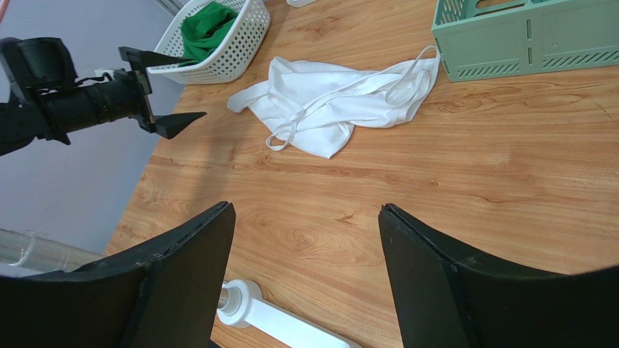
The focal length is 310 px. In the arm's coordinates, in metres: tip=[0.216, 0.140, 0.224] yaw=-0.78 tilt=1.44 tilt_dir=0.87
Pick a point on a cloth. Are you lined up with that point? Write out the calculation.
Cloth: at (319, 98)
Spot straight below the gripper: (427, 283)
Gap right in the image: about -0.093 m
Gap up in the image: about 0.266 m
Image right, in the arm's axes = (cos(yaw), sin(yaw)) = (cos(-0.78), sin(-0.78)) = (0.711, -0.703)
Image up, in the arm's axes = (-sin(yaw), cos(yaw)) = (0.703, 0.711)
Move = gap right * image right + gap up * image up = -0.093 * (0.711, -0.703) + 0.266 * (0.703, 0.711) = (0.121, 0.255) m
Target = tip + move = (0.216, 0.140) + (0.121, 0.255) = (0.337, 0.395) m
Length of the move = sqrt(0.121^2 + 0.255^2) = 0.282 m
Lined up (within 0.02 m)? 0.282 >= 0.02, so no
